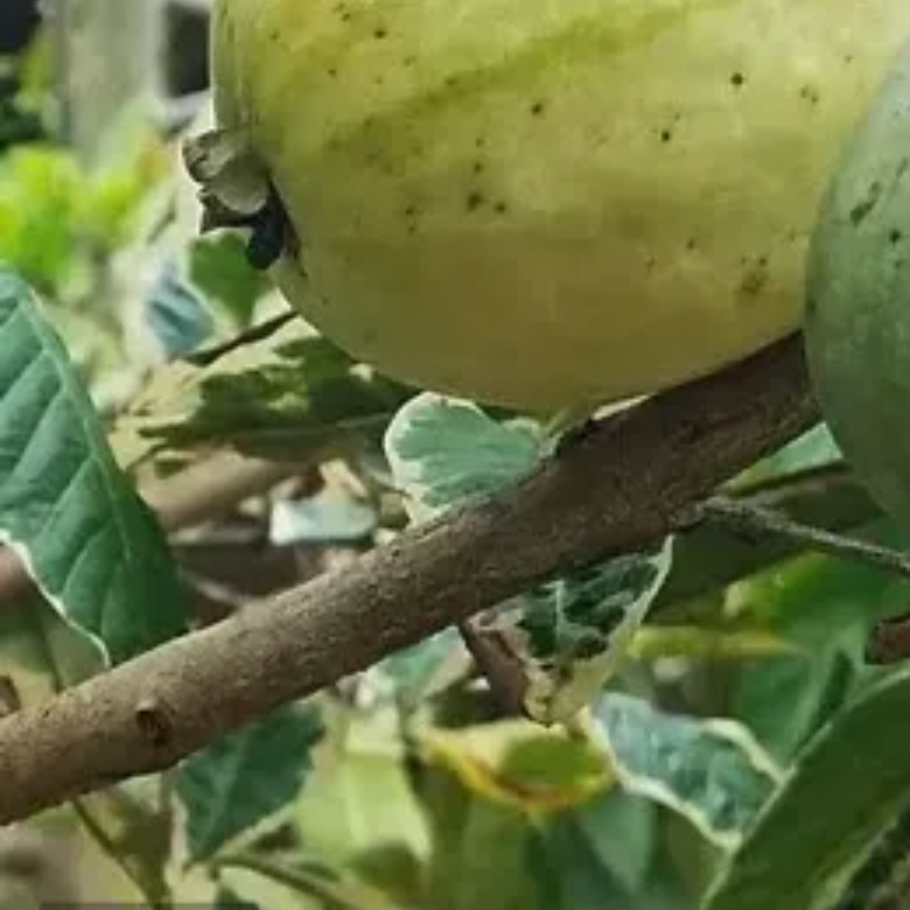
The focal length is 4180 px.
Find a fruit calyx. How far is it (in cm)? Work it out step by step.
Pixel: (239, 194)
Endpoints: (197, 134), (278, 260)
Size in pixels = sqrt((278 - 197)^2 + (260 - 134)^2) = 150 px
True size: about 1.3 cm
Depth = focal length * true size / size in pixels = 4180 * 1.3 / 150 = 36.2 cm
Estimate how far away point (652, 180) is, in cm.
35.4
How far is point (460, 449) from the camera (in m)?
0.451
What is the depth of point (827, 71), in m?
0.357
